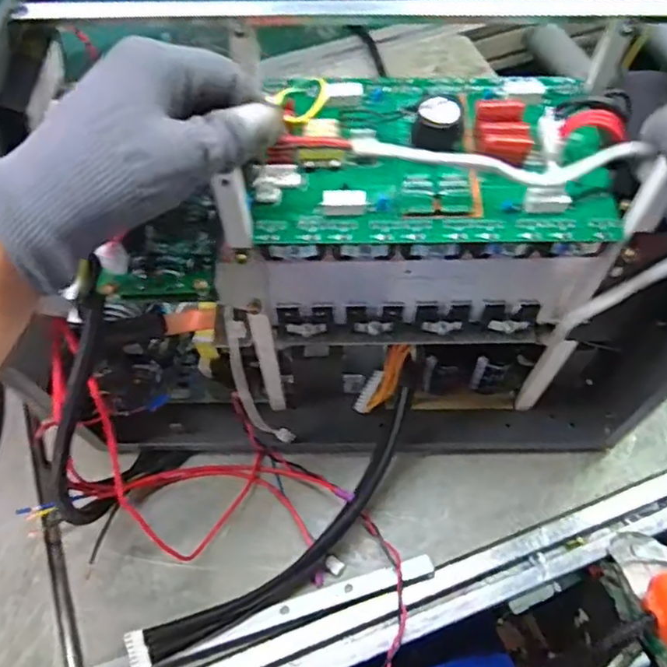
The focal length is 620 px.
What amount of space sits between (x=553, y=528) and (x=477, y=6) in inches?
15.31

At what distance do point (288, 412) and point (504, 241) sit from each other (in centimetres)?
26.8

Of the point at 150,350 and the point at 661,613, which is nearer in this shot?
the point at 661,613

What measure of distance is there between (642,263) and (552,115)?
10.0cm

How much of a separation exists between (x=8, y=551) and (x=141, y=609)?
0.127 meters

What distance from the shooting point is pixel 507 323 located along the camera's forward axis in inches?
16.85

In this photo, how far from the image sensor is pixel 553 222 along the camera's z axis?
1.135ft

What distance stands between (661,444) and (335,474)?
0.287 meters

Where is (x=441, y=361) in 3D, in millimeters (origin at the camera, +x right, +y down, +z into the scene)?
(87, 23, 499)

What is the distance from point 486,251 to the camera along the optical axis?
362 millimetres

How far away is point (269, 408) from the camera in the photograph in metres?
0.541

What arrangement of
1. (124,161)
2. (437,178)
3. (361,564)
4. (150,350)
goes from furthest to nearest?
1. (150,350)
2. (361,564)
3. (437,178)
4. (124,161)

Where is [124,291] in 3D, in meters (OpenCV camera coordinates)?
(-0.113, -0.022, 0.342)

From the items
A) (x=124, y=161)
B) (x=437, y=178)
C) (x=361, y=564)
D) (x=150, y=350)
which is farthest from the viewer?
(x=150, y=350)

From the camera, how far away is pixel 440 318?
42.6 cm

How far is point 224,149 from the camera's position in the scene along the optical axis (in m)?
0.279

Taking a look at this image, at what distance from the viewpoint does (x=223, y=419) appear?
1.833 ft

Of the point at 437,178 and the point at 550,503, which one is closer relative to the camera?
the point at 437,178

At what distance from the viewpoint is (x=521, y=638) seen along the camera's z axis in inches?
30.34

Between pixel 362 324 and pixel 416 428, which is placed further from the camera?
pixel 416 428

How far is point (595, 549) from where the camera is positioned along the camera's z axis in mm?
490

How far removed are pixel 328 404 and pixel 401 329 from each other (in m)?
0.136

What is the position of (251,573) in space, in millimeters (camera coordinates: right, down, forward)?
(-67, 198, 504)
